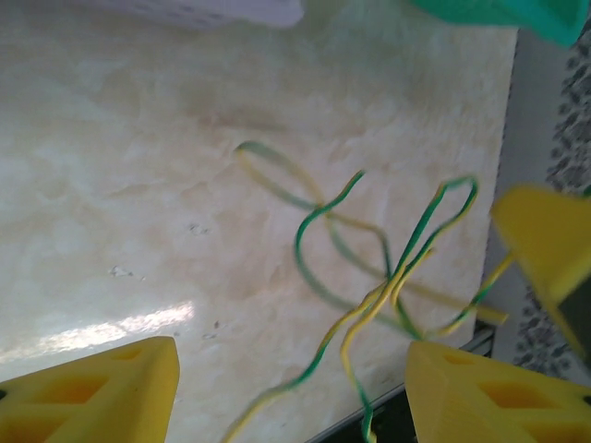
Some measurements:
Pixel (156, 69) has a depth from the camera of 200 mm.
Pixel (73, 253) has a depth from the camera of 190 mm.
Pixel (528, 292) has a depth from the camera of 544 mm.
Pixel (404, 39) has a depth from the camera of 327 mm.
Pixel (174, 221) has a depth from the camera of 222 mm.
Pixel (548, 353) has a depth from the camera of 533 mm.
